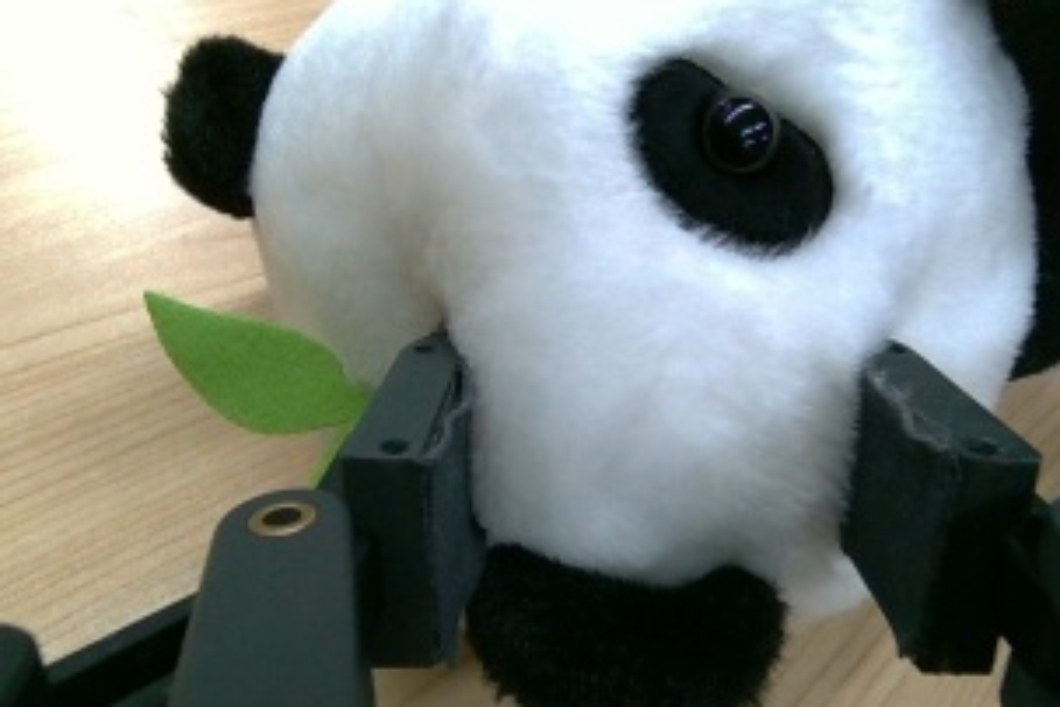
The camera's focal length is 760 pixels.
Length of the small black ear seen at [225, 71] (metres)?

roughly 0.029 m

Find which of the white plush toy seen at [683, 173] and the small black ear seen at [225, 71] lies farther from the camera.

the small black ear

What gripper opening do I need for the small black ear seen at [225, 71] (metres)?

roughly 0.017 m

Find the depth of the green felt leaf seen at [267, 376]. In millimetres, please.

roughly 147 mm

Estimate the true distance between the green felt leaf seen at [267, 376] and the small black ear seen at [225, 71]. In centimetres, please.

roughly 5.5 cm

